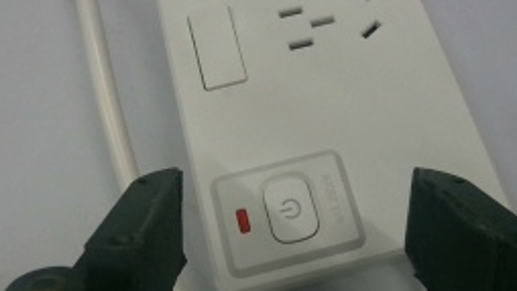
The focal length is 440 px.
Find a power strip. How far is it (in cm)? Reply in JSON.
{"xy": [320, 98], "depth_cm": 13.3}
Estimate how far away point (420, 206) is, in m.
0.09
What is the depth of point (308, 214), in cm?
12.1
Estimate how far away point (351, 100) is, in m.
0.13
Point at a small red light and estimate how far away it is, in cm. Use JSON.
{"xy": [243, 218], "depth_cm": 12.2}
